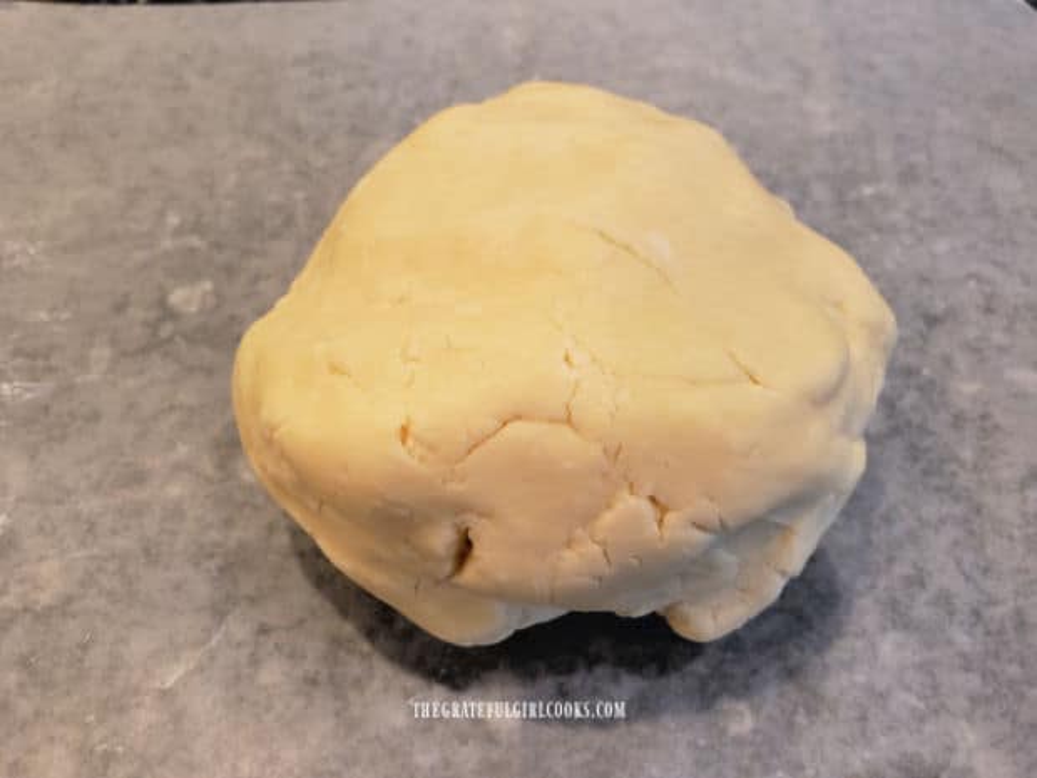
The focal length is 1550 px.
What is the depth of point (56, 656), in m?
0.417
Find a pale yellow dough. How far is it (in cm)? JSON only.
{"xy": [566, 375], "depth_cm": 35.7}
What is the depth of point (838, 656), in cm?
41.9
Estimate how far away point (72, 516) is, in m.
0.443
